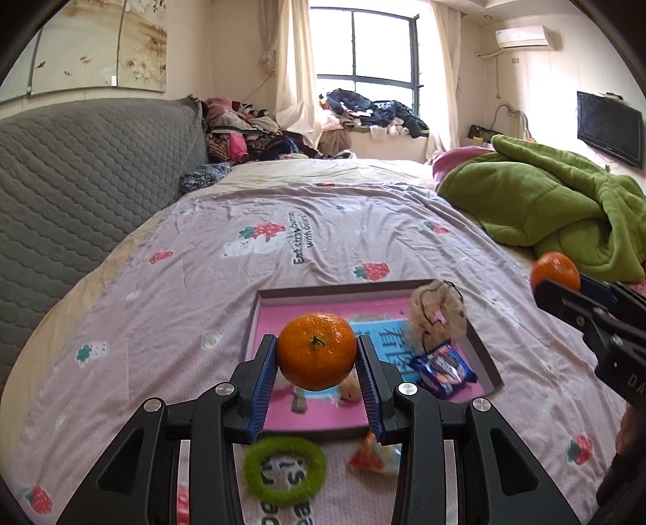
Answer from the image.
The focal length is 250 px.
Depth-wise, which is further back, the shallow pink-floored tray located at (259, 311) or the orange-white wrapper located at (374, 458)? The shallow pink-floored tray.
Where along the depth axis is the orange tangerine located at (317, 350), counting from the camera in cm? Approximately 10.2 cm.
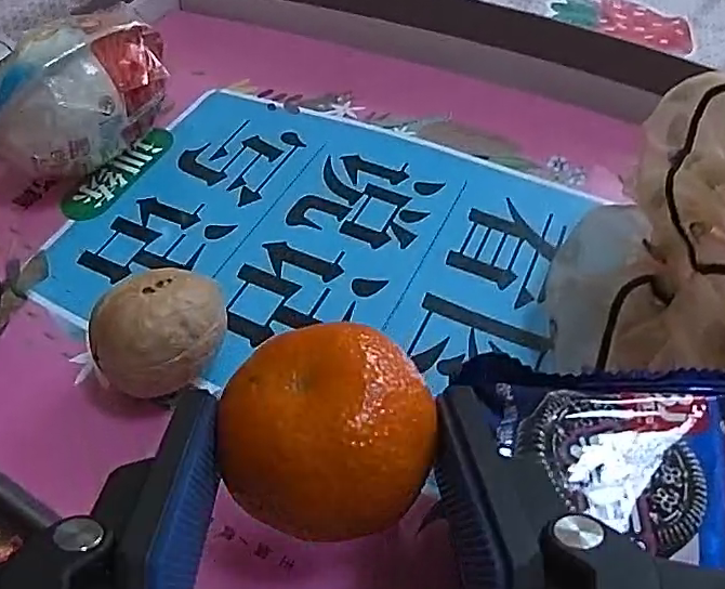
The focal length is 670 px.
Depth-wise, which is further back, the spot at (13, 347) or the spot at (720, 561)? The spot at (13, 347).
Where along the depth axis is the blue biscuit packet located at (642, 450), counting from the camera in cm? Approximately 12.0 cm.
